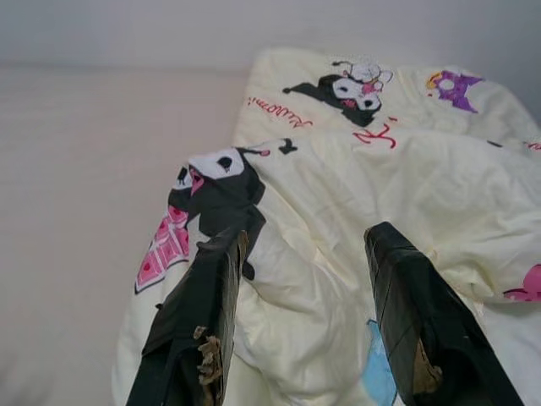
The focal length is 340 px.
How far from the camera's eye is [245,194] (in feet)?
1.08

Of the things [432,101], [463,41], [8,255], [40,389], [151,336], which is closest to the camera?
[151,336]

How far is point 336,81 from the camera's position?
74.9 centimetres

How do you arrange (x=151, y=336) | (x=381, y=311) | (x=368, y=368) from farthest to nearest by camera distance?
(x=368, y=368) > (x=381, y=311) > (x=151, y=336)

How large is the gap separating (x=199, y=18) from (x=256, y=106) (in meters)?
0.32

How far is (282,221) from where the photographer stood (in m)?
0.32

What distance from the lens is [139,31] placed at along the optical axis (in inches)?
33.50

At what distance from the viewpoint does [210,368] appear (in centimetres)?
6.5

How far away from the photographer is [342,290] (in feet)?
0.95

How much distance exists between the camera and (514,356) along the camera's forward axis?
344 mm

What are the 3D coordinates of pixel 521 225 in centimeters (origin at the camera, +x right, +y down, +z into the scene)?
(25.3, 2.7, 34.5)

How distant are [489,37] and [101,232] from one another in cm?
95.7

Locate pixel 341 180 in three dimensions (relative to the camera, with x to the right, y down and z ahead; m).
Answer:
(0.073, -0.019, 0.363)

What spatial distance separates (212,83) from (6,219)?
529mm

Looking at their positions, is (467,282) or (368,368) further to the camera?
(467,282)

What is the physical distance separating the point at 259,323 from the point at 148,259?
5.68 inches

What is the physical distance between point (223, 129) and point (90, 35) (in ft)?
1.59

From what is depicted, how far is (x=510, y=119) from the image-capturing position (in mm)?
684

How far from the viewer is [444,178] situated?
0.38 metres

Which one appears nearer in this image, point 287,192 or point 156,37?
point 287,192

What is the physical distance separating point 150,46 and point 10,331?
724 millimetres

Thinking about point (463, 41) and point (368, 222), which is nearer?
point (368, 222)

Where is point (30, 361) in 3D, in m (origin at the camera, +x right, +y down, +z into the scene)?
(-0.255, 0.172, 0.362)
